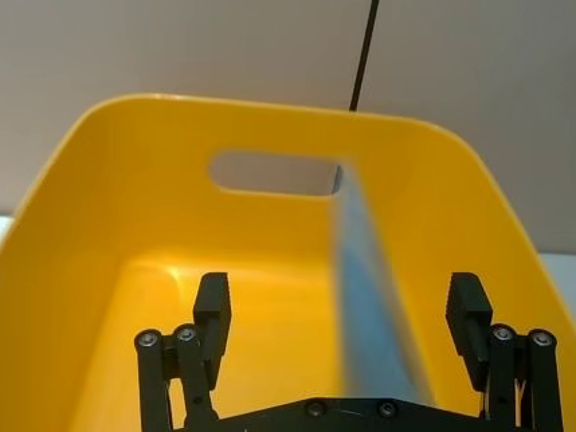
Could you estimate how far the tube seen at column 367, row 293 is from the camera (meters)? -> 0.342 m.
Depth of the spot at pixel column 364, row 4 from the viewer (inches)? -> 10.8 in.
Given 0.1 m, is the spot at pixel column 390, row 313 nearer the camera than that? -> Nope.
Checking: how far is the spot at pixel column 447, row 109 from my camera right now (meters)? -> 0.317 m.
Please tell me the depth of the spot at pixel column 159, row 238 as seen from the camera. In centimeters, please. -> 33.6 cm.
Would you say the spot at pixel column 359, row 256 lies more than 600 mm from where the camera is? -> Nope.
